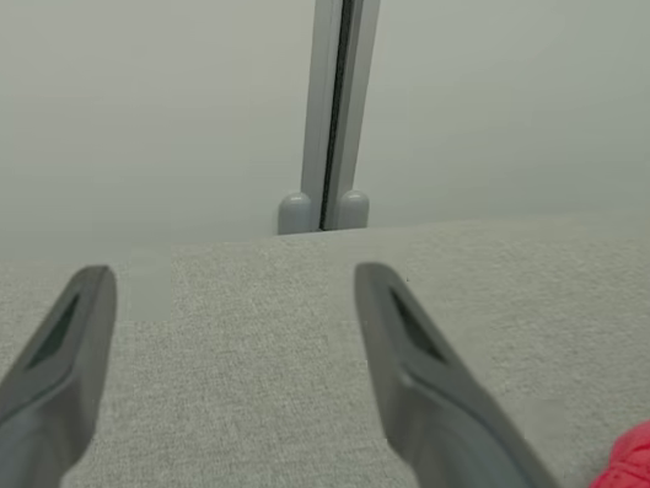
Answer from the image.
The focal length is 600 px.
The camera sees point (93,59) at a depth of 575 millimeters.
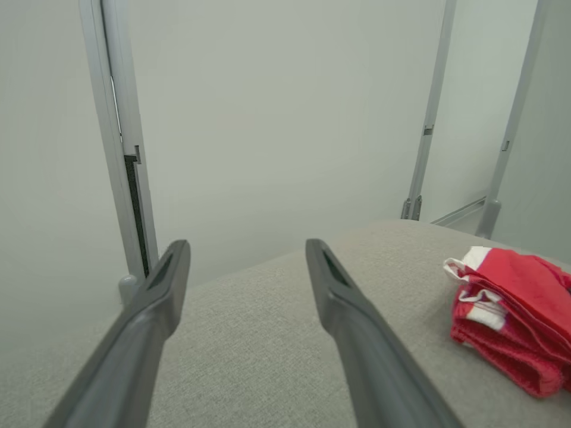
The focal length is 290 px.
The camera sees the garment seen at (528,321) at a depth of 229 millimeters.
